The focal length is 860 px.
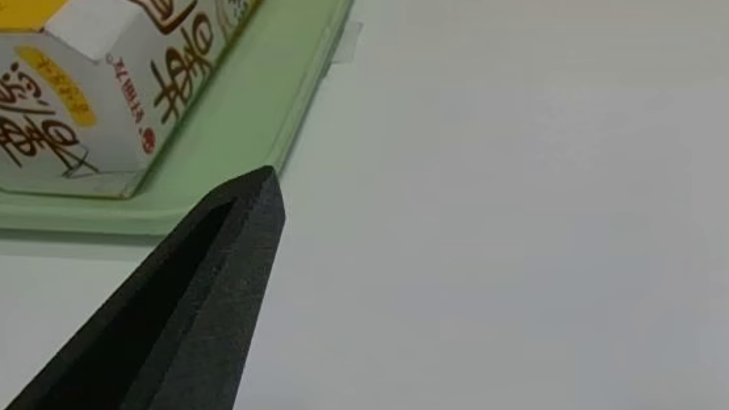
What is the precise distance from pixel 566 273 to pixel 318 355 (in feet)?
0.247

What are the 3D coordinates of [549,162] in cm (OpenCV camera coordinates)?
(6.4, -1.5, 28.7)

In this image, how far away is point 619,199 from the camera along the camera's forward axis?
27.0 centimetres

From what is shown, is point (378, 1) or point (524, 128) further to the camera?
point (378, 1)

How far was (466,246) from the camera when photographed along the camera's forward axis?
0.261 m

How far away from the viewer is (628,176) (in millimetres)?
277

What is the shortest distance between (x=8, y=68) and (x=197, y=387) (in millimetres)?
196

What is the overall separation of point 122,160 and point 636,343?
0.165 metres

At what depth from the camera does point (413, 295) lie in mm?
248

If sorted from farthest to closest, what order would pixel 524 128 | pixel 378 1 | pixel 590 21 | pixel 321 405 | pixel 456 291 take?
pixel 378 1 > pixel 590 21 > pixel 524 128 > pixel 456 291 > pixel 321 405

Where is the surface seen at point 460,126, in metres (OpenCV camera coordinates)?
(0.035, -0.028, 0.306)

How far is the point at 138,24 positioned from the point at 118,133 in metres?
0.033

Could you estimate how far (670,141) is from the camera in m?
0.290

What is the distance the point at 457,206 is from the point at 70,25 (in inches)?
4.79

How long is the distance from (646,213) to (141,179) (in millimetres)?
161

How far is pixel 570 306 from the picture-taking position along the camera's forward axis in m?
0.237

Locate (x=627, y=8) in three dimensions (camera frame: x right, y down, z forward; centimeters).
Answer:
(11.4, -8.6, 35.9)

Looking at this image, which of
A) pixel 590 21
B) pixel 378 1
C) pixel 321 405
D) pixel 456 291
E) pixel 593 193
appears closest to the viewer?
pixel 321 405

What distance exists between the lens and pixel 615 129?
0.973ft

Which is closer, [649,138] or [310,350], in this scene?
[310,350]

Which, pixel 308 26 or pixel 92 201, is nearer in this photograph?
pixel 92 201

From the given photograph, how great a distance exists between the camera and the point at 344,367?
0.762 ft

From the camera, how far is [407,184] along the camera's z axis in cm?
28.5
